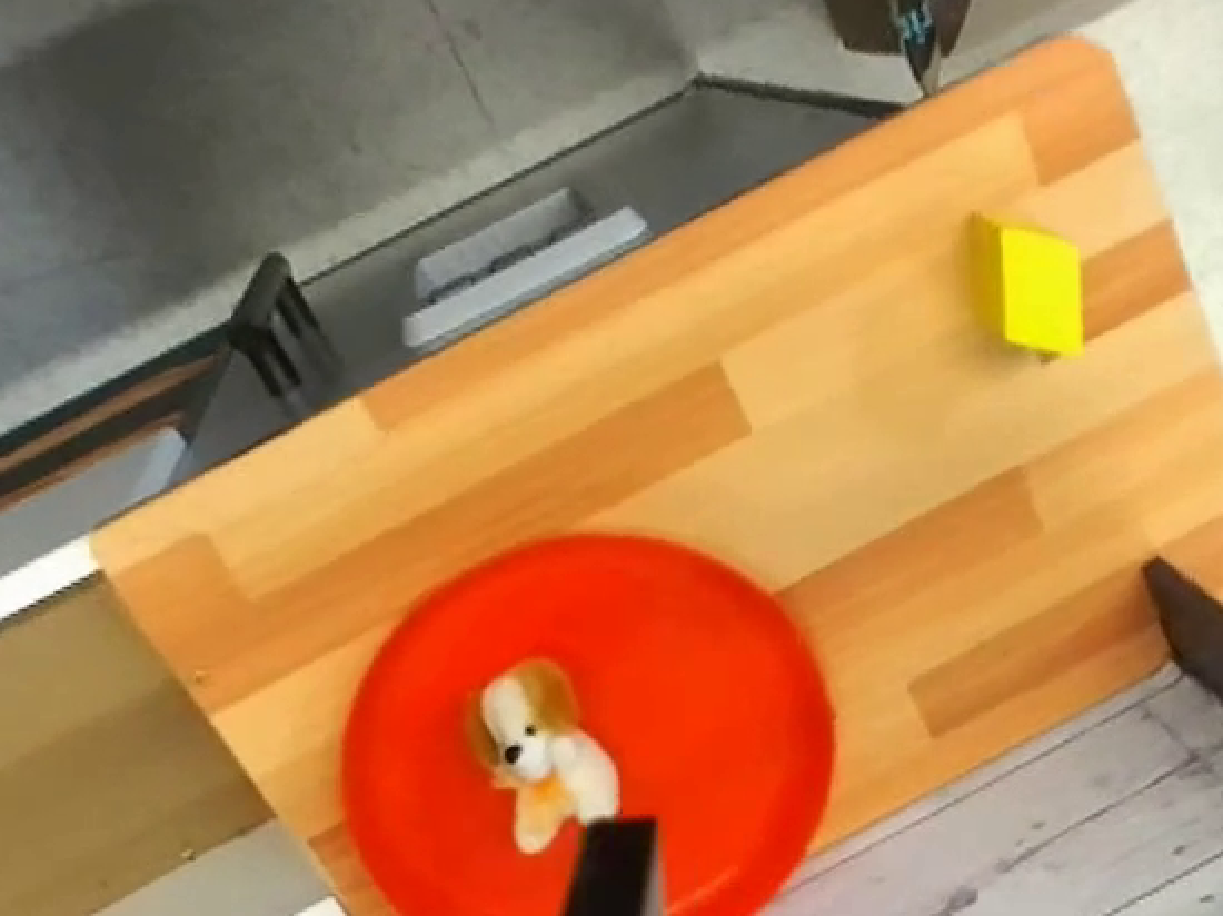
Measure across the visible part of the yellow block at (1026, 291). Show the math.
True span ~ 4.2 cm
Edges: (1023, 223), (1029, 352)
Span in pixels = sqrt((1029 - 1023)**2 + (352 - 223)**2) = 129 px
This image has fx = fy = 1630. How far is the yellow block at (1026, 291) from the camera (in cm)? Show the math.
Depth = focal length * true span / span in pixels = 1630 * 4.2 / 129 = 53.1 cm
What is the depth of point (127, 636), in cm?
64.9
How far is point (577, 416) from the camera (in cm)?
57.2
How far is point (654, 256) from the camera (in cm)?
55.9
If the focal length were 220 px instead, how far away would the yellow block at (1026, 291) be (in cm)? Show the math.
Depth = focal length * true span / span in pixels = 220 * 4.2 / 129 = 7.2 cm
